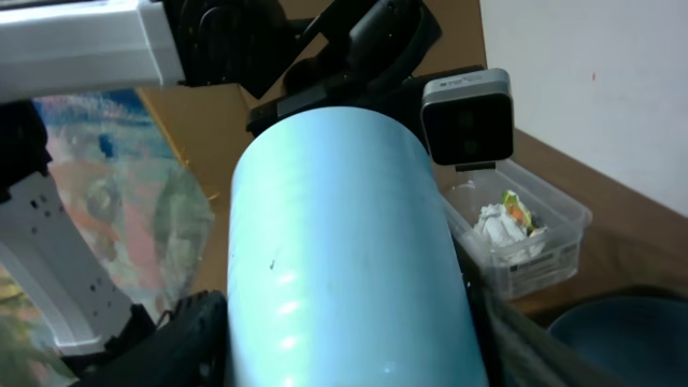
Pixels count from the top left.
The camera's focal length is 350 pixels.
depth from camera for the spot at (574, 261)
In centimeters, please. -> 43.6 cm
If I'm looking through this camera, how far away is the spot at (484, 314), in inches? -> 3.1 in
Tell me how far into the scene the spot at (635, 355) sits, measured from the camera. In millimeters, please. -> 346 mm
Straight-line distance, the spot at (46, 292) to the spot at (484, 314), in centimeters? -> 40.8 cm
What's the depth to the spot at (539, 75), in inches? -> 26.9 in
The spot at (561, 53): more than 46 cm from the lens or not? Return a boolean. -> true
